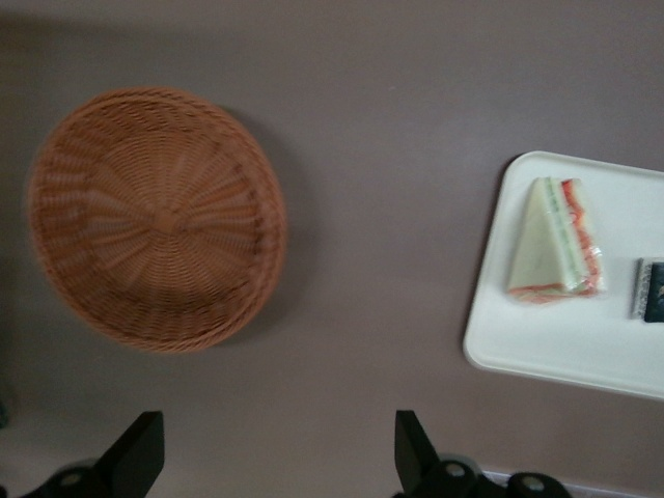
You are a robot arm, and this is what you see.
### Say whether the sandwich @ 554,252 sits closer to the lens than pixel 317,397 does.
Yes.

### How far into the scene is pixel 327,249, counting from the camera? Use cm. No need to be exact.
Around 49 centimetres.

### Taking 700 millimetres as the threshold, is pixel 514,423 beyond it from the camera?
No.

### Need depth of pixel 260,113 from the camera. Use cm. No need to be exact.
Around 47 centimetres.

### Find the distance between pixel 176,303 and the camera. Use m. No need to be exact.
Around 0.50 metres.

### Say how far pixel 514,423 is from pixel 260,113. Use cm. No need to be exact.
Around 50 centimetres.

